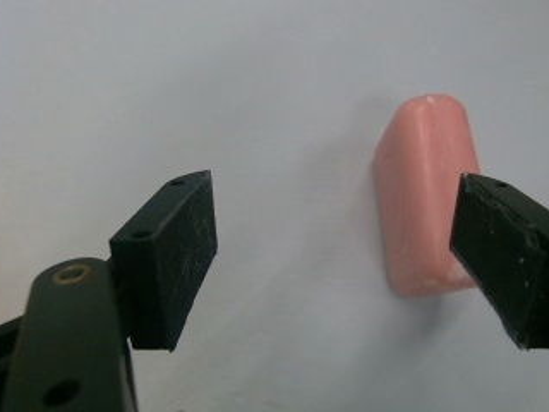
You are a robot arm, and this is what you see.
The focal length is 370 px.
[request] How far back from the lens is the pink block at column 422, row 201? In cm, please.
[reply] It's 13.3 centimeters away.
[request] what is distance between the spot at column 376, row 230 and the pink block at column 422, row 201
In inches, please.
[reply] 2.0 inches or so.
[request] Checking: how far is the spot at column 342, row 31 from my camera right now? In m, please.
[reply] Around 0.218 meters.
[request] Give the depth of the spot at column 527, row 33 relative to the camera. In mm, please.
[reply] 215 millimeters, roughly.
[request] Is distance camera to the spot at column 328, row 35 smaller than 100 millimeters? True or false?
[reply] false
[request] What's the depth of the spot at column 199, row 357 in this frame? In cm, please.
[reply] Approximately 16.6 centimeters.
